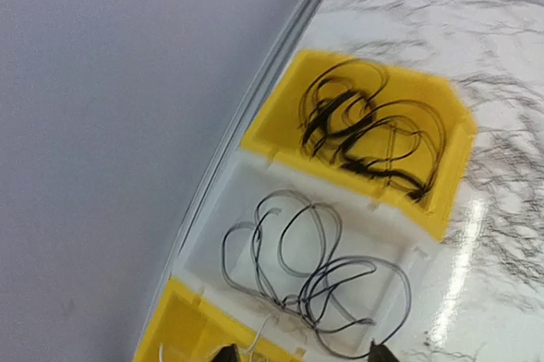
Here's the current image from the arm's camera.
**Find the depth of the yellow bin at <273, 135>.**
27.3 centimetres

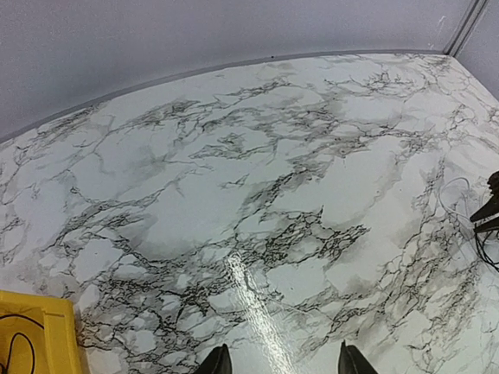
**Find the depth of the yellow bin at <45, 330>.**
17.0 centimetres

